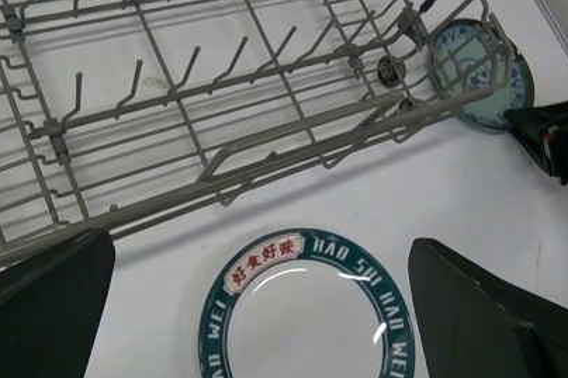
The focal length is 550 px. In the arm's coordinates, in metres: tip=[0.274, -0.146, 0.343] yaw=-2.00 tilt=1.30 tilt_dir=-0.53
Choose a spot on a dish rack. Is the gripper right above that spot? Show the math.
Dish rack: pixel (87, 34)
Where the gripper would land: (129, 355)
Gap right in the image: about -0.072 m
Gap up in the image: about 0.277 m
Image right, in the arm's axes = (cos(yaw), sin(yaw)) = (cos(-2.00), sin(-2.00)) = (-0.416, -0.909)
Image up, in the arm's axes = (-sin(yaw), cos(yaw)) = (0.909, -0.416)
Move = gap right * image right + gap up * image up = -0.072 * (-0.416, -0.909) + 0.277 * (0.909, -0.416) = (0.282, -0.050) m
Target = tip + move = (0.274, -0.146) + (0.282, -0.050) = (0.556, -0.196) m
Length of the move = sqrt(0.282^2 + (-0.050)^2) = 0.286 m
Lined up (within 0.02 m)? 0.286 >= 0.02, so no
